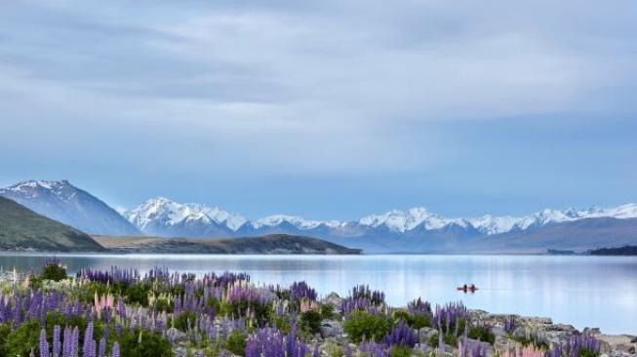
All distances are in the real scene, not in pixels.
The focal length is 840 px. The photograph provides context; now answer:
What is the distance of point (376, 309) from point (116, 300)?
26.2 ft

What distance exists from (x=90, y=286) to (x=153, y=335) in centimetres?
1266

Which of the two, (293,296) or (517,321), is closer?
(293,296)

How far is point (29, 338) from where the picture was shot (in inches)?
584

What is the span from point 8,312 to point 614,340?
84.2 feet

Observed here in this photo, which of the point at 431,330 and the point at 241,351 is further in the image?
the point at 431,330

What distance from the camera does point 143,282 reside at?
102 ft

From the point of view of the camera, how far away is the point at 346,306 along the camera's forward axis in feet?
96.4

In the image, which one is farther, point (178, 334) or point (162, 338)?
point (178, 334)

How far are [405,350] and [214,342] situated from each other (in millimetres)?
4512

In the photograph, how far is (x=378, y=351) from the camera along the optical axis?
1575cm

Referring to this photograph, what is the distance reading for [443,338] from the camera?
23.7 m

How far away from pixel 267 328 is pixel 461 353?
408 cm

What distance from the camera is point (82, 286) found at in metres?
28.1

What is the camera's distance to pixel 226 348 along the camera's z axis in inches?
766

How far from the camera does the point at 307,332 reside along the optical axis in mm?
23828

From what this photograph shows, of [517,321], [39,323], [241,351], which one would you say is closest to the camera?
[39,323]

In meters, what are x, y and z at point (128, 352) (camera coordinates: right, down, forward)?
(-3.56, 3.26, 15.79)

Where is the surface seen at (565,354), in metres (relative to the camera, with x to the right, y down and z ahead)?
(5.73, 4.09, 19.59)

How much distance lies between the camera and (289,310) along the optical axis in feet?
90.6

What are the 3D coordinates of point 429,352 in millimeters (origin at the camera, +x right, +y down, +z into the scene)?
(2735, 4283, 20766)

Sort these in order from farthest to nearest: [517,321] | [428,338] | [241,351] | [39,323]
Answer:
1. [517,321]
2. [428,338]
3. [241,351]
4. [39,323]

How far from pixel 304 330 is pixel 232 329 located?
13.2ft
